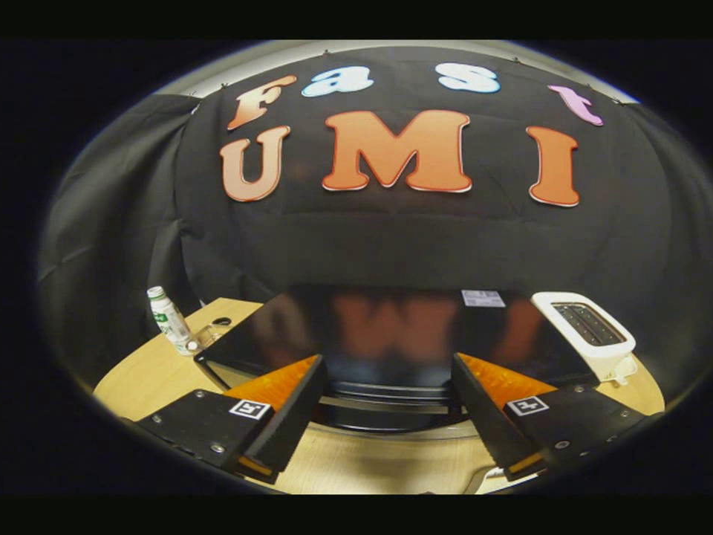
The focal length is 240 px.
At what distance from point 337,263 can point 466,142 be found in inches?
21.89

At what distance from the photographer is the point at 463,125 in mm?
517

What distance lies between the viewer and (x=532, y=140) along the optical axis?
0.467 m

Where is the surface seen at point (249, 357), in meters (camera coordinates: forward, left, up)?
(0.192, 0.100, -0.091)

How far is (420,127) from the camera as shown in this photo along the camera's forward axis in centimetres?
55.2

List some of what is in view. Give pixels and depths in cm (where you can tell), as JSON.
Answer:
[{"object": "door handle", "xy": [382, 405], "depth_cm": 14.4}, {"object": "white two-slot toaster", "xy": [587, 334]}, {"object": "small white bottle", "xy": [168, 320]}, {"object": "light wooden table", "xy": [368, 465]}, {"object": "toaster oven", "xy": [390, 334]}]

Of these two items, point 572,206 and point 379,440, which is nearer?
point 379,440

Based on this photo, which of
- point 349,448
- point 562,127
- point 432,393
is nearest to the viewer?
point 432,393

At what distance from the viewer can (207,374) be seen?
7.27 inches

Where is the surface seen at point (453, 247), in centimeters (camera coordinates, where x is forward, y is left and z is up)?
(62.9, -26.4, 6.7)

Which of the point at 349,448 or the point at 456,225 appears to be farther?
the point at 456,225

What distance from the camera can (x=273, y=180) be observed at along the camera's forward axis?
2.392 ft

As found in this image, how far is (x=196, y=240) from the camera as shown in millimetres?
903

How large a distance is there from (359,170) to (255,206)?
0.392m

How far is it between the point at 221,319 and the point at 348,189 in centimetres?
54.0

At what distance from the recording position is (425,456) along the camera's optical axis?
18.0 centimetres

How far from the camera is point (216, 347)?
202 mm

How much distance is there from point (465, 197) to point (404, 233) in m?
0.206
